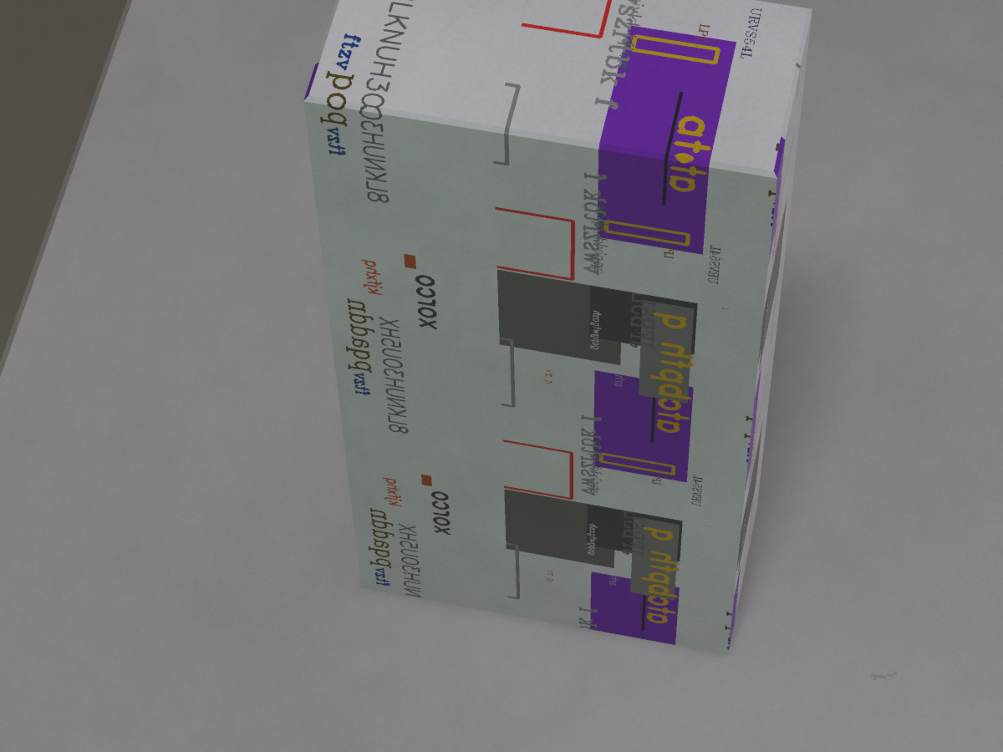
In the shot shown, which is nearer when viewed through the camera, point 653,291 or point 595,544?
point 653,291

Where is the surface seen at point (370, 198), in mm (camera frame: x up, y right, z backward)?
(32, -24, -529)

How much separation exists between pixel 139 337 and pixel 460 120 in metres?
0.208

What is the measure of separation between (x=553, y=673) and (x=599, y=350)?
0.375 ft

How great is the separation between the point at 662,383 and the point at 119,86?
0.229m

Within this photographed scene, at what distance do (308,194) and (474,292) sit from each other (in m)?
0.177

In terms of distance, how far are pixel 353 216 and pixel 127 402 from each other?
0.165m

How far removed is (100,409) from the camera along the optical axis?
683 millimetres

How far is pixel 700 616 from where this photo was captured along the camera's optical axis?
2.076ft

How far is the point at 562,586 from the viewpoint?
63.5cm

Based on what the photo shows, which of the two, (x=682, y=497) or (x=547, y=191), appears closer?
(x=547, y=191)

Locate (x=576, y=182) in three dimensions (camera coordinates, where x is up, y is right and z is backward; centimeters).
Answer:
(3.4, 1.3, -51.1)

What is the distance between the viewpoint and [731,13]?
0.517 metres

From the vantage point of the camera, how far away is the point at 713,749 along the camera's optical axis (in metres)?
0.633

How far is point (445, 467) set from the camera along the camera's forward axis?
0.603 m

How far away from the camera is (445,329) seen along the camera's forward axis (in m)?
0.560

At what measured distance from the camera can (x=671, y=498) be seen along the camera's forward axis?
0.594 metres

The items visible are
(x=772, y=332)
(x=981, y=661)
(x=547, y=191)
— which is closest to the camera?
(x=547, y=191)

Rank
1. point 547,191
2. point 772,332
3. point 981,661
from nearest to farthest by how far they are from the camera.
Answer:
point 547,191, point 772,332, point 981,661

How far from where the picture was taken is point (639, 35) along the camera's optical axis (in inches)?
20.25

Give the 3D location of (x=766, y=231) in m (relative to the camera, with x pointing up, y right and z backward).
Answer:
(0.025, 0.046, -0.511)

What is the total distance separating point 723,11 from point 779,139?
0.098 feet
